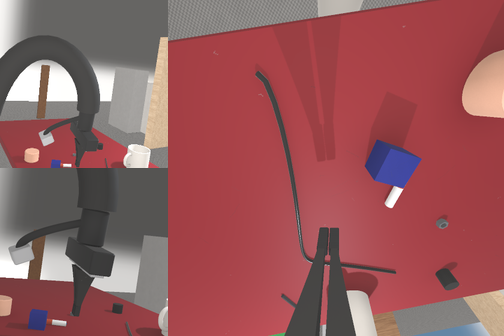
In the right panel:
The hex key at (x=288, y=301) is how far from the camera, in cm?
The hex key at (x=288, y=301) sits about 25.7 centimetres away.
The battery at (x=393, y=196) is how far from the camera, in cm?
The battery at (x=393, y=196) sits about 16.3 centimetres away.
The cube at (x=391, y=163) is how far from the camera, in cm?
The cube at (x=391, y=163) sits about 11.8 centimetres away.
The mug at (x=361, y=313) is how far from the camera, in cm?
The mug at (x=361, y=313) sits about 24.1 centimetres away.
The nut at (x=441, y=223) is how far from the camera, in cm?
The nut at (x=441, y=223) sits about 19.6 centimetres away.
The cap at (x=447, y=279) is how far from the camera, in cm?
The cap at (x=447, y=279) sits about 25.0 centimetres away.
